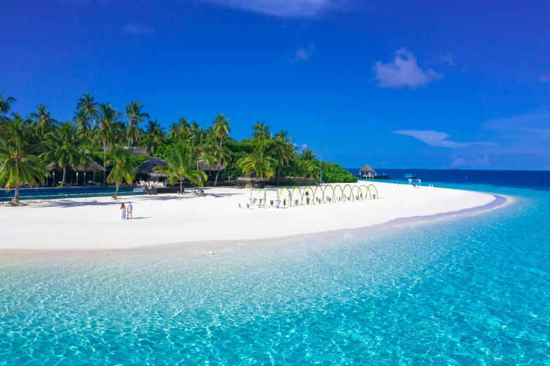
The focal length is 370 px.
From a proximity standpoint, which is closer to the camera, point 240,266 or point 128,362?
point 128,362

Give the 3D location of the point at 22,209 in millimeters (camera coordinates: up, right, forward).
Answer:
(-1587, -15217, 22234)

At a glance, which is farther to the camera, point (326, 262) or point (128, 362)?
point (326, 262)

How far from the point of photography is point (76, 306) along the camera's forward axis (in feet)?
29.6

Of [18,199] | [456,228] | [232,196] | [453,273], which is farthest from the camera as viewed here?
[232,196]

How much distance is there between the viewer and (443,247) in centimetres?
1578

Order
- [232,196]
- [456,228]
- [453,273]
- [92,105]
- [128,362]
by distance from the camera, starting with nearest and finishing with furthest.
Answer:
[128,362]
[453,273]
[456,228]
[232,196]
[92,105]

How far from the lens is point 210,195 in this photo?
33469 mm

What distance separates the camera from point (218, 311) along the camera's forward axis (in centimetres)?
889

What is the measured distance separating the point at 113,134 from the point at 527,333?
45835 mm

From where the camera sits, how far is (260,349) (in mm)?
7312

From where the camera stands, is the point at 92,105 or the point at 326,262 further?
the point at 92,105

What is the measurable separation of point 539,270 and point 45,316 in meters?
14.8

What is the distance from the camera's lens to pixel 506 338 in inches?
309

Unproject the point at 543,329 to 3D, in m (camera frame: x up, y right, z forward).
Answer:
(-3.29, 6.00, 8.24)

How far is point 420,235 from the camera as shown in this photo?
18.0 meters

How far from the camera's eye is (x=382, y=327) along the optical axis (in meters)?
8.30

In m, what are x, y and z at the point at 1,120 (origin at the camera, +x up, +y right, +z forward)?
(5.78, -25.42, 34.28)

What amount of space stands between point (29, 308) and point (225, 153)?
41252 millimetres

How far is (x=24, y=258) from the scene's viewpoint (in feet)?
41.3

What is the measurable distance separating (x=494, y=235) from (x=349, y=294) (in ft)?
41.0

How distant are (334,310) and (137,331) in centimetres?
458

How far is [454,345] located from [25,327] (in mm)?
9034
